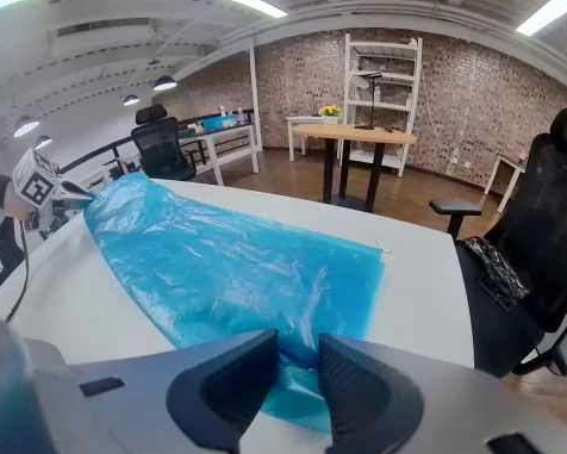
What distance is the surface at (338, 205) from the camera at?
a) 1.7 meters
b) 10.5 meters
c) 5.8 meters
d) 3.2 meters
a

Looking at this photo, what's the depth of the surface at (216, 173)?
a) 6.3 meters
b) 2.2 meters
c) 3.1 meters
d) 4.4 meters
b

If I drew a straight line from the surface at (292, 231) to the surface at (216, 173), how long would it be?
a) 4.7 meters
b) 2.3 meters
b

